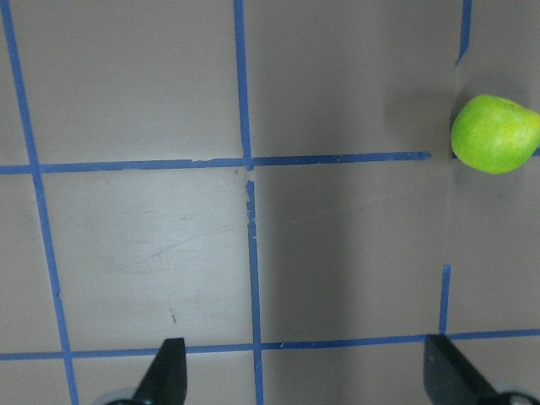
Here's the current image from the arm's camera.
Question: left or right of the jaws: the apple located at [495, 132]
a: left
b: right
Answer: b

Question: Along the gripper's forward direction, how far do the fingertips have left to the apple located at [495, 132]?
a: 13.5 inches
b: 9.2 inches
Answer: b

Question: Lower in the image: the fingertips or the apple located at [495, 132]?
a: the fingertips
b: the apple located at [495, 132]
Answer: a

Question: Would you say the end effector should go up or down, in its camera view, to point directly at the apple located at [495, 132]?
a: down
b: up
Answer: b

